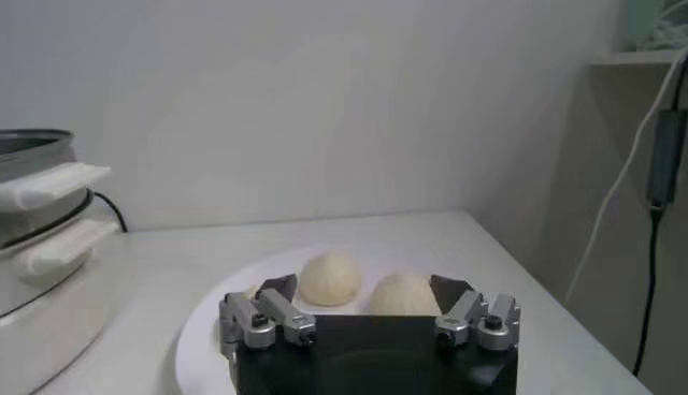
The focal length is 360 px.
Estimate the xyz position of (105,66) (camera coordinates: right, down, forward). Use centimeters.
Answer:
(-39.1, -21.9, 57.0)

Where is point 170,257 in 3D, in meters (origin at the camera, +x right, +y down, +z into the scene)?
(-0.299, 0.093, 0.597)

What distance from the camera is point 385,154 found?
717 millimetres

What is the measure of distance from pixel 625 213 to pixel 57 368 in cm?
114.1

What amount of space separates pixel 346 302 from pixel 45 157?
36.4 centimetres

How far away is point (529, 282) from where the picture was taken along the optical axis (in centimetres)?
54.3

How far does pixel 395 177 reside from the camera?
742 millimetres

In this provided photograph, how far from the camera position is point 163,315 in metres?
0.449

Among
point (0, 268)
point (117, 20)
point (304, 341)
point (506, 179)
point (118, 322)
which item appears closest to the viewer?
point (304, 341)

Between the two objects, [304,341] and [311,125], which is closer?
[304,341]

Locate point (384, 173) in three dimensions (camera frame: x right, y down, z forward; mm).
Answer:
(74, -58, 734)

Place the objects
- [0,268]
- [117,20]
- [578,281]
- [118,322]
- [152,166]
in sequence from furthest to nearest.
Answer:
[578,281], [152,166], [117,20], [118,322], [0,268]

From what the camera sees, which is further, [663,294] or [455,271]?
[663,294]

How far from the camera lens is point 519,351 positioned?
40.8cm

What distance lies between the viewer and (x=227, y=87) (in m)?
0.601

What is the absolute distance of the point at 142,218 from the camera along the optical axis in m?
0.678

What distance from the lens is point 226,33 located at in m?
0.571

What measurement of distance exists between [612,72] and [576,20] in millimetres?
152

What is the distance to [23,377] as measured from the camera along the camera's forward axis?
1.087 ft

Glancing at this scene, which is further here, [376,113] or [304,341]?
[376,113]

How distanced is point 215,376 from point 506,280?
1.412ft

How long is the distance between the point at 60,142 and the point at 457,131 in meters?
0.646

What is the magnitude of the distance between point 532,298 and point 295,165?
0.458 m
